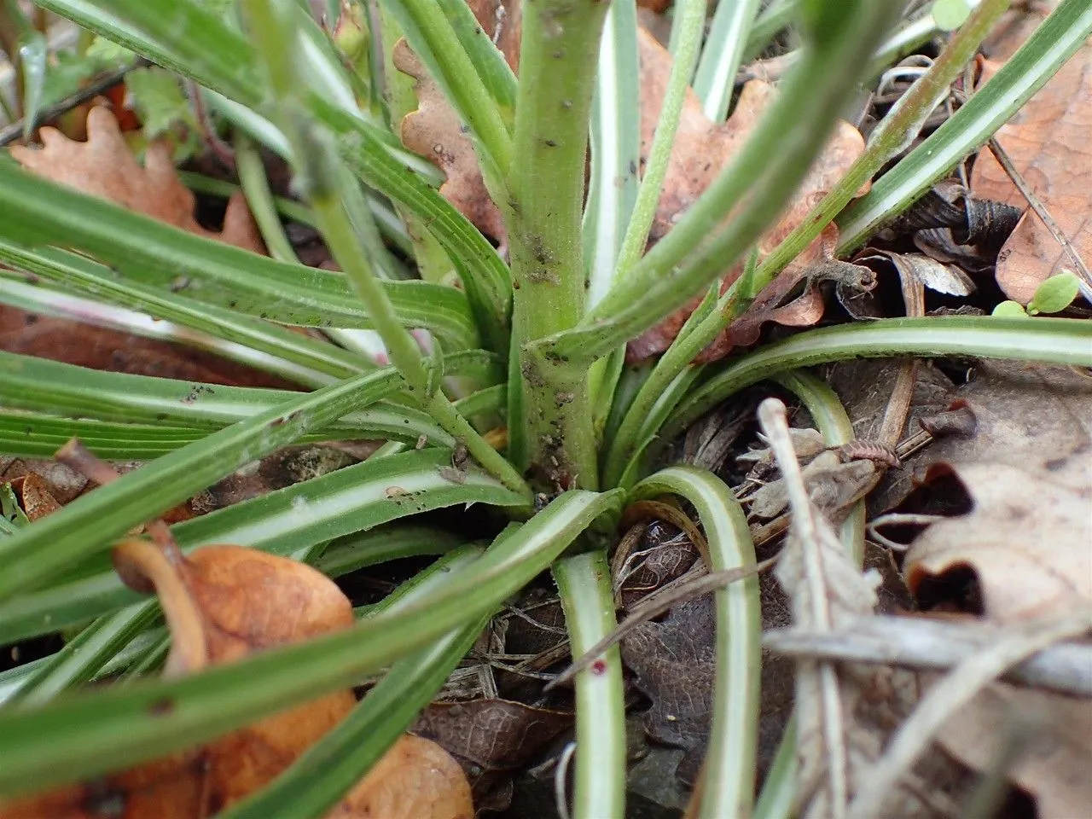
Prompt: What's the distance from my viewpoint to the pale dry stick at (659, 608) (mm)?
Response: 133 mm.

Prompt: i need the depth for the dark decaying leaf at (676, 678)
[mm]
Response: 150 mm.

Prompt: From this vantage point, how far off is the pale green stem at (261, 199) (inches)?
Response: 8.5 in.

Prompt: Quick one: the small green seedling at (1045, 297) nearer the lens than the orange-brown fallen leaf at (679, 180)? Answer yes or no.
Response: Yes.

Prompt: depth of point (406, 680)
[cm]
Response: 12.1 cm.

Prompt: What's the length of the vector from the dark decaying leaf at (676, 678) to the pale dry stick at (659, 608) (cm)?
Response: 2.2 cm.

